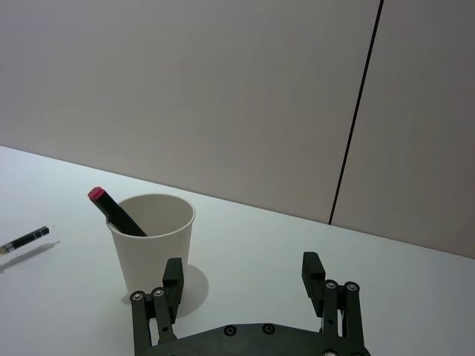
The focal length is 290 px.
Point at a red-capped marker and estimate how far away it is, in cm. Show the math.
Pixel: (116, 210)
Endpoints: (109, 222), (123, 209)
Size in the image = sqrt((123 - 109)^2 + (222 - 209)^2) = 19 px
True size ≈ 1.8 cm
Distance from the camera = focal length * true size / size in the image = 290 * 1.8 / 19 = 27.5 cm
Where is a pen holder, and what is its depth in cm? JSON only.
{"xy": [154, 245], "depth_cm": 27.5}
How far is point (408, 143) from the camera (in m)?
0.42
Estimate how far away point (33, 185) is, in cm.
55.9
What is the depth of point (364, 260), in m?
0.44
